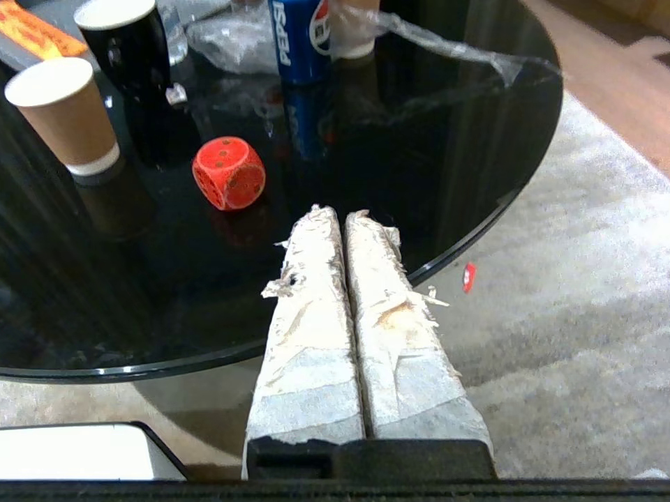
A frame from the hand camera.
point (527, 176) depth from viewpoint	43.4cm
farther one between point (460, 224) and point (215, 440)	point (215, 440)
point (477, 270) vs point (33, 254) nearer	point (33, 254)
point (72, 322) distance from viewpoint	34.4cm
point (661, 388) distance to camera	73.4cm
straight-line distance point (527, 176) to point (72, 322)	42.1cm
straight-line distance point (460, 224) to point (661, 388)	57.4cm
